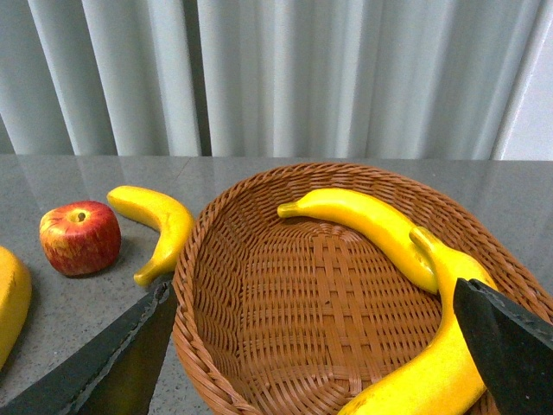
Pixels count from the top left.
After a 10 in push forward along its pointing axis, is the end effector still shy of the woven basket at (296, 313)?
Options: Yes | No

No

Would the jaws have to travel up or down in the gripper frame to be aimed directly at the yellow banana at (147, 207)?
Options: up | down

down

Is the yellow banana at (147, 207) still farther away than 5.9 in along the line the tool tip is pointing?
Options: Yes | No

Yes

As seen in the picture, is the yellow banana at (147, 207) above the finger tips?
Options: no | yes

yes

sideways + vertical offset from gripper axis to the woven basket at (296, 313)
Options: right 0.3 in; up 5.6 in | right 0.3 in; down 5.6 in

right 0.3 in; down 5.6 in

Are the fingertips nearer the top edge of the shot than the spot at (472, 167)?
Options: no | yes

no

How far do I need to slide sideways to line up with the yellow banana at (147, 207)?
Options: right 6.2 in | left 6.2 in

left 6.2 in

